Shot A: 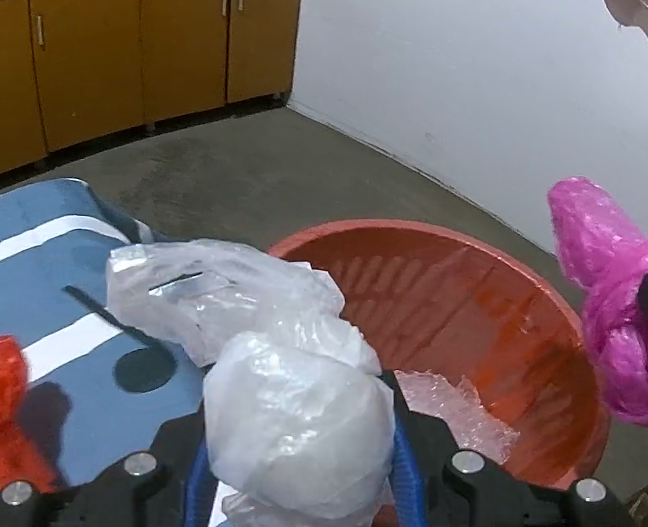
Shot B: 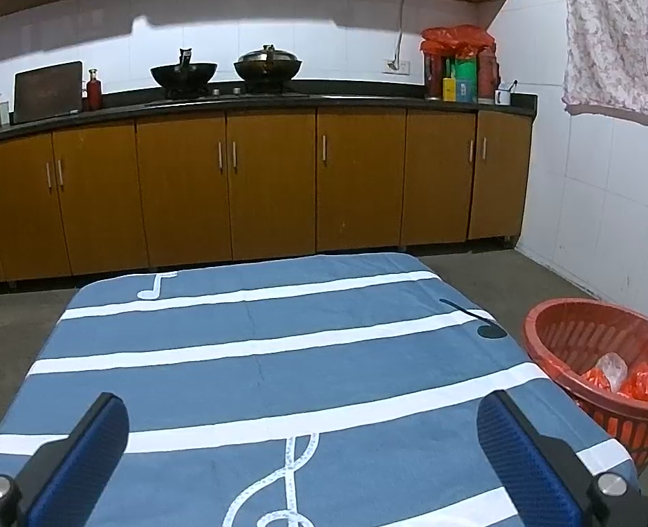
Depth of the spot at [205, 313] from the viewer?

The distance from the camera to the spot at [205, 313] is 0.527 meters.

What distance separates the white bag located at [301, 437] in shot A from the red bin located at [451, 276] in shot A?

Measured in 3D, the distance from the white bag located at [301, 437] in shot A to the red bin located at [451, 276] in shot A is 0.334 meters.

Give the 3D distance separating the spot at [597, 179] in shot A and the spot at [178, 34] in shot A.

distance from the spot at [597, 179] in shot A to the spot at [178, 34] in shot A is roughly 1.565 meters

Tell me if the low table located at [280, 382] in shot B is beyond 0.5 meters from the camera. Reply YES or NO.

NO

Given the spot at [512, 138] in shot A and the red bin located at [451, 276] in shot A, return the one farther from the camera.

Between the spot at [512, 138] in shot A and the red bin located at [451, 276] in shot A, the one lying at greater depth is the spot at [512, 138] in shot A.

